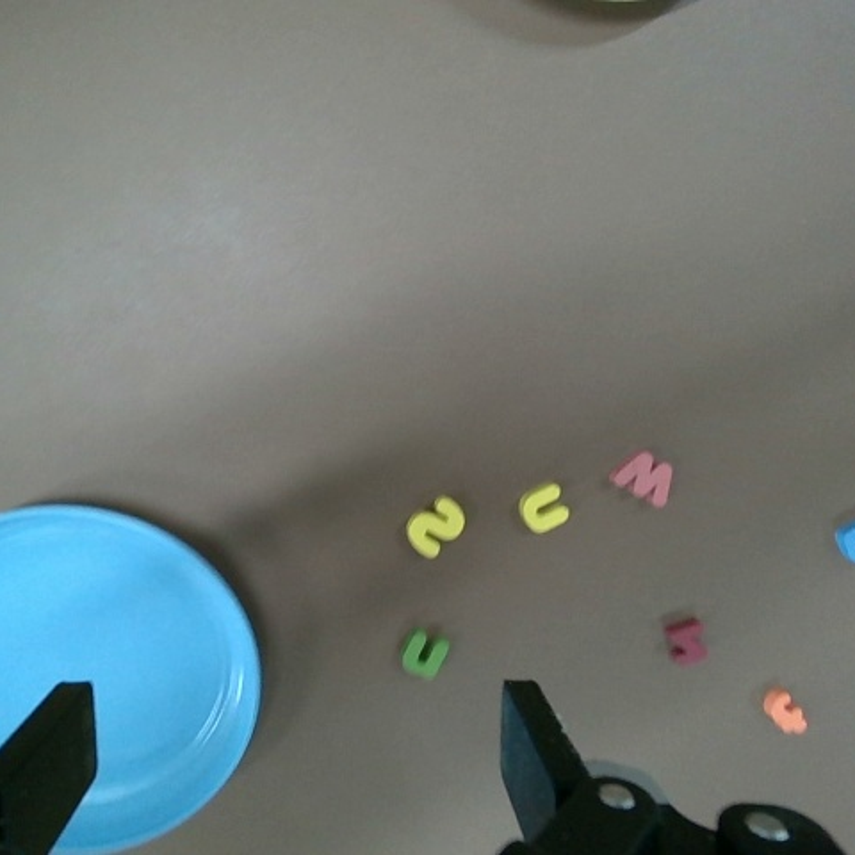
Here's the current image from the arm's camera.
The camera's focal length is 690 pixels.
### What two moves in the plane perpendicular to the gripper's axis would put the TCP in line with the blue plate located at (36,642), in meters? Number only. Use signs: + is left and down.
(0.154, 0.066)

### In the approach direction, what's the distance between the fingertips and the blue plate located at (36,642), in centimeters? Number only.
19.7

